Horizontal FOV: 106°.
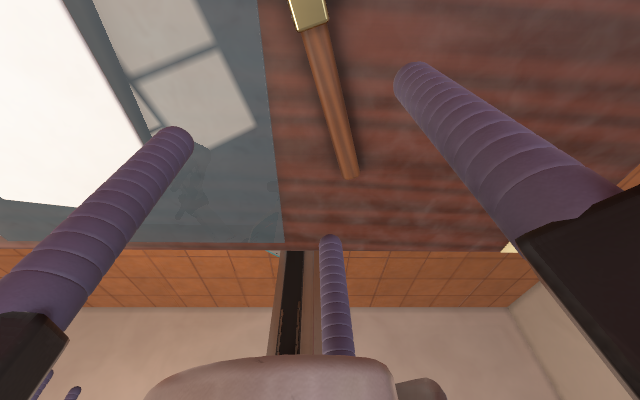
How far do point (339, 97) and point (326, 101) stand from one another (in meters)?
0.016

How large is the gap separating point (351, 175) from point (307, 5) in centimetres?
20.7

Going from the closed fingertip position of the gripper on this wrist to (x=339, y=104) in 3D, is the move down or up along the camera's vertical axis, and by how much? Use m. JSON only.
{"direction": "up", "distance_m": 0.094}

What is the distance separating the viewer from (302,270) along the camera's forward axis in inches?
39.45

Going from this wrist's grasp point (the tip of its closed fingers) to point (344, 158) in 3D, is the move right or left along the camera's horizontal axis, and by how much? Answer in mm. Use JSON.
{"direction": "right", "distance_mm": 43}

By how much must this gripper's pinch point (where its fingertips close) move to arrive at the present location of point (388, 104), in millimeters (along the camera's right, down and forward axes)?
(96, -102, 170)

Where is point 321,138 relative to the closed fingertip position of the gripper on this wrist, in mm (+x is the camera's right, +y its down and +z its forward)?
(10, -67, 201)

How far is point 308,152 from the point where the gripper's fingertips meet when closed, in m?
0.222

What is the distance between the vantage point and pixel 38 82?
26.1 centimetres

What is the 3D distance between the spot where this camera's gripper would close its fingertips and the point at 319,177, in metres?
0.247

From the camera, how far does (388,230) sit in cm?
47.5

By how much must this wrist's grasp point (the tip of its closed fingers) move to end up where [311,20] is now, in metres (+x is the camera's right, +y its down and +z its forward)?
(0.000, -0.148, 0.087)

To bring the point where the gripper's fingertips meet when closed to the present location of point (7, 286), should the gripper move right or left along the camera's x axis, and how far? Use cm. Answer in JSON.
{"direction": "left", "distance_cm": 6.1}

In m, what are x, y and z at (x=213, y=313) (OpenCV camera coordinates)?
(-1.027, 1.095, 2.318)

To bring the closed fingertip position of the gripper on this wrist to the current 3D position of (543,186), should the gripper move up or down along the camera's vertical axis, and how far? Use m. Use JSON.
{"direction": "down", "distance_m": 0.018}

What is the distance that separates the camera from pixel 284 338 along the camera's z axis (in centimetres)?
86.0

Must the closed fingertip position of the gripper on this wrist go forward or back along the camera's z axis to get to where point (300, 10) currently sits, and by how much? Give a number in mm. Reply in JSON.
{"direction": "forward", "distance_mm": 81}

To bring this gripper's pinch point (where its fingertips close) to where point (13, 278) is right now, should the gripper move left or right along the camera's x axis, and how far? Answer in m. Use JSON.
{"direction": "left", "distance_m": 0.061}

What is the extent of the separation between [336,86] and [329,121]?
0.139 feet

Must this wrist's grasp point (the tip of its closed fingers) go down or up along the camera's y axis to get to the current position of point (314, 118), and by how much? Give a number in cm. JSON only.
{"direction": "up", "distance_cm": 8.8}
